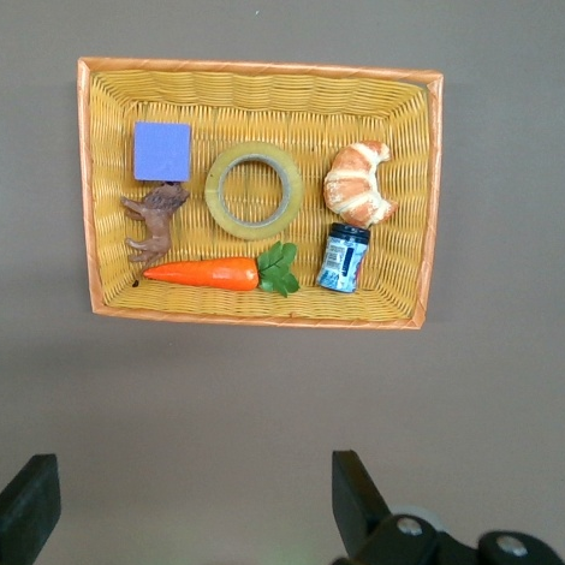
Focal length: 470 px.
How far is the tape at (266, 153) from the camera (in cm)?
55.7
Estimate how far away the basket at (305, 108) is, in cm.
52.6
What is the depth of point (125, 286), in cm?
57.8
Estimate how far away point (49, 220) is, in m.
0.587
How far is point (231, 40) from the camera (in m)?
0.546
